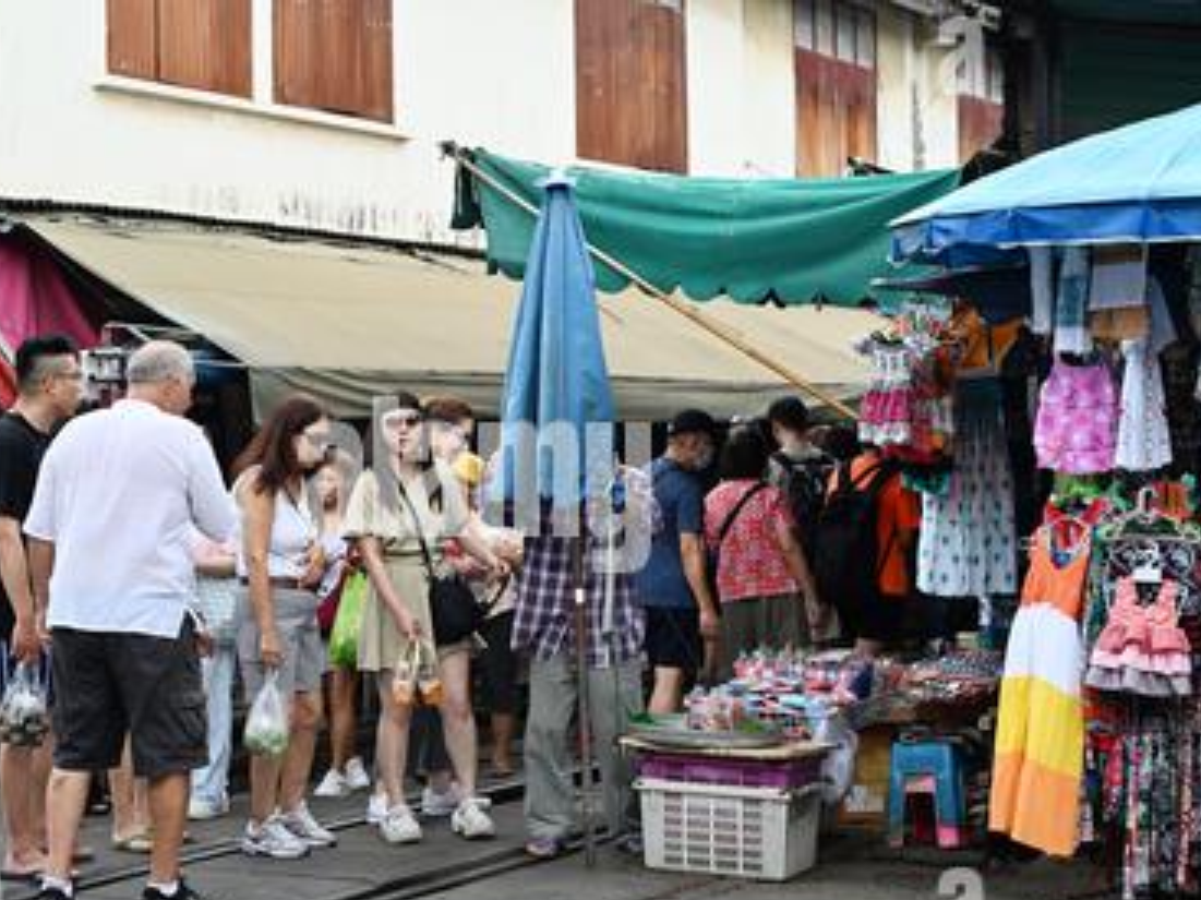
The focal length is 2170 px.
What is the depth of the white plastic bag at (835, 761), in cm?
882.0
